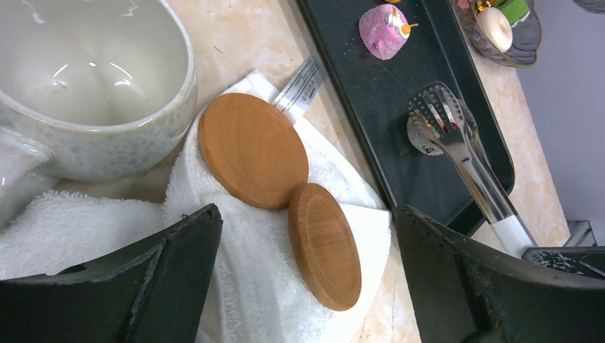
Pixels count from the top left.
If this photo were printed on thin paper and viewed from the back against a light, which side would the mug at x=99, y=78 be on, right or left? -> right
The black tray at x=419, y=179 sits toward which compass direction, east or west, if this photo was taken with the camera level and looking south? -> west
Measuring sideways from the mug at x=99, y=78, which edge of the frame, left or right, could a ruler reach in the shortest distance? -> left
